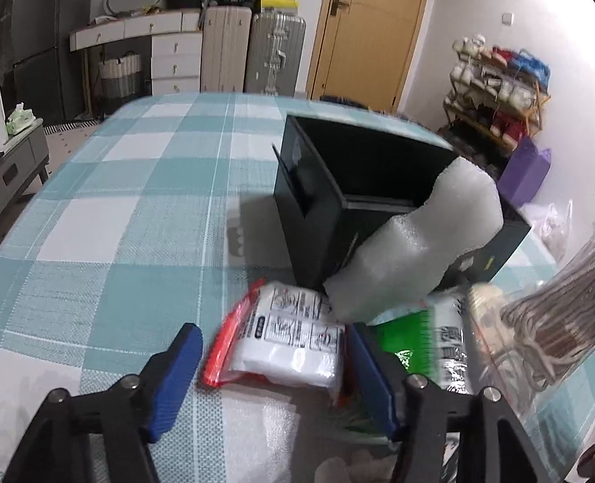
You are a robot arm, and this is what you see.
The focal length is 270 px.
Query: The spot at pixel (377, 254) is how far from the camera? I need it in cm.
Result: 11.3 cm.
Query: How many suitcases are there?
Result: There are two suitcases.
Query: Can you estimate how far the white packet near (291, 338) is from the spot at pixel (352, 95)? I need it in cm.
Result: 260.7 cm.
Query: What's the distance to the white packet near (291, 338) from the camera position? I need it in cm.
Result: 11.1 cm.
Query: Depth order question: does the spot at pixel (269, 161) come after the spot at pixel (225, 87) going away from the camera? (Y/N)
Result: N.
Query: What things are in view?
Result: Black box, white foam piece, packets, bundled cord, table, suitcases, drawers, door, shoe rack, gripper
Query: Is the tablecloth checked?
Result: Yes, the tablecloth has a checked pattern.
